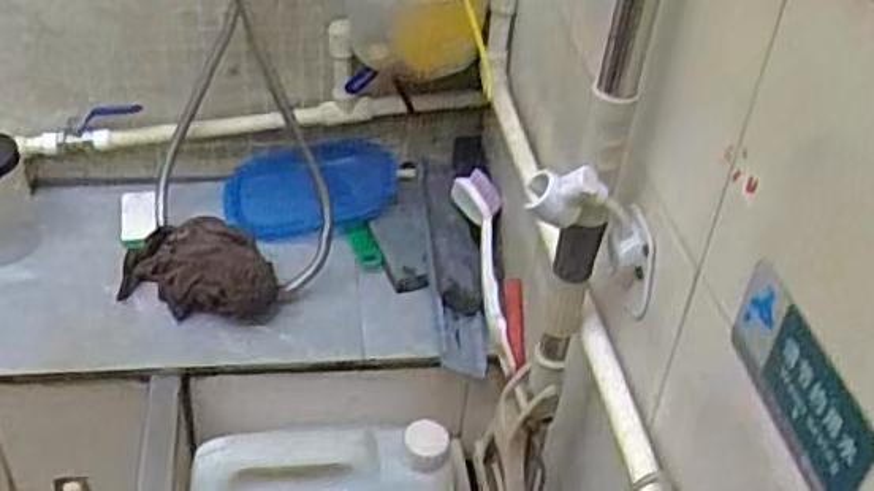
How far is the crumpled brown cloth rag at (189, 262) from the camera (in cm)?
99.0
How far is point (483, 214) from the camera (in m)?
0.992
